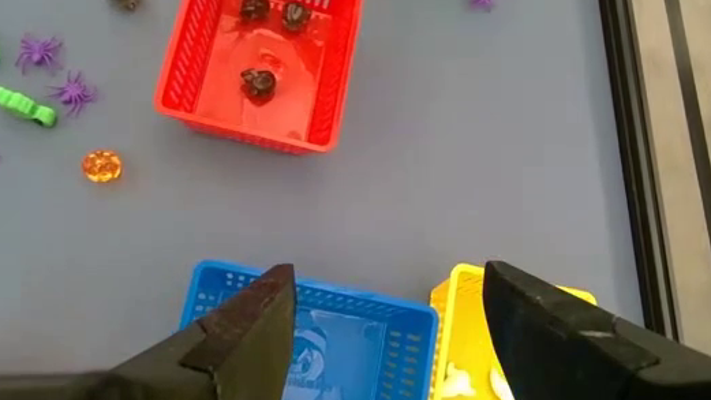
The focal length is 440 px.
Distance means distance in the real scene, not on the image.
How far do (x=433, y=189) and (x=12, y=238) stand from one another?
0.975 ft

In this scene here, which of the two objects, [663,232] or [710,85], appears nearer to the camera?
[663,232]

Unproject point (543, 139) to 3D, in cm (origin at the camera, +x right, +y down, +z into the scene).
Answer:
(16.9, -5.4, 40.2)

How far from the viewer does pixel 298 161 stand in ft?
1.10

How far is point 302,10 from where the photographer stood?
0.35 metres

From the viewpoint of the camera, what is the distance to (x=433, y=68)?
387 millimetres

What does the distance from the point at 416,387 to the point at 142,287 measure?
0.623ft

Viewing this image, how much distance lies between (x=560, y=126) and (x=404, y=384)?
274 millimetres

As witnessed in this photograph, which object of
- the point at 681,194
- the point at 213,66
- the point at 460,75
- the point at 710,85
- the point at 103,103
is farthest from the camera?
the point at 710,85

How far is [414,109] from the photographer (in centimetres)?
37.3

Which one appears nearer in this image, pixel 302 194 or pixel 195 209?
pixel 195 209

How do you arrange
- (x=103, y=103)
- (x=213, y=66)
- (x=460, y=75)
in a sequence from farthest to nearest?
(x=460, y=75), (x=213, y=66), (x=103, y=103)

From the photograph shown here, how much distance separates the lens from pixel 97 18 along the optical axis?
32.0 cm

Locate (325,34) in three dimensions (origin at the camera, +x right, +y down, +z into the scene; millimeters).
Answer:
(-24, -133, 361)

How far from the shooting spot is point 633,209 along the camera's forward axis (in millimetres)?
406

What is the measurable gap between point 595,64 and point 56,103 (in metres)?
0.47

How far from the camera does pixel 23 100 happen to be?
0.917ft

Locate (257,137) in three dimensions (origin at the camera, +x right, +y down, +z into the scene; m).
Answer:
(-0.062, -0.040, 0.280)

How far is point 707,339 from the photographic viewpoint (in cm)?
142.6

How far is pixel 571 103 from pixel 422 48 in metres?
0.15

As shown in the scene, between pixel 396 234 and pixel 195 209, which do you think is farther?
pixel 396 234

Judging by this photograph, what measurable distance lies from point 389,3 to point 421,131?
0.12 metres

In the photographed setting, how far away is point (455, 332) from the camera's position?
33.8cm
